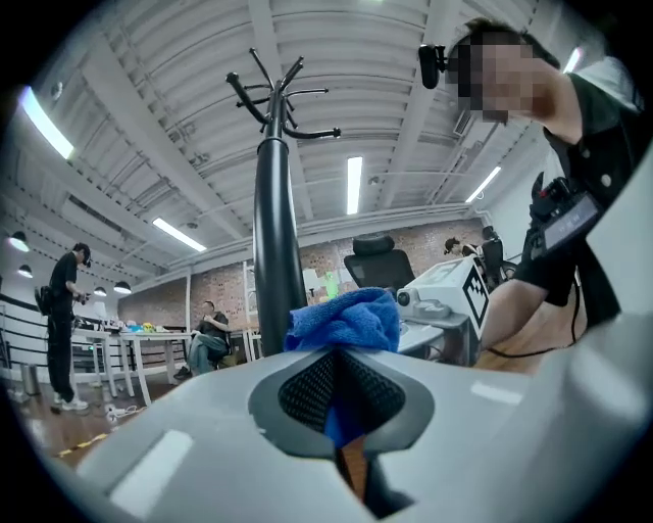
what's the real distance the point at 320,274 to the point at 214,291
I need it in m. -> 2.73 m
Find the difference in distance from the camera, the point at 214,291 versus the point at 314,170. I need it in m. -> 0.97 m
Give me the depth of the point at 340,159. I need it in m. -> 2.21 m
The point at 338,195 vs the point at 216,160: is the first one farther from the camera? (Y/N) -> Y
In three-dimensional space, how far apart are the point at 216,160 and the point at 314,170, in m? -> 1.53 m
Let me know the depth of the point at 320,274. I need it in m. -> 3.32 m
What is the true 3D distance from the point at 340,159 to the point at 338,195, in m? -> 0.79 m
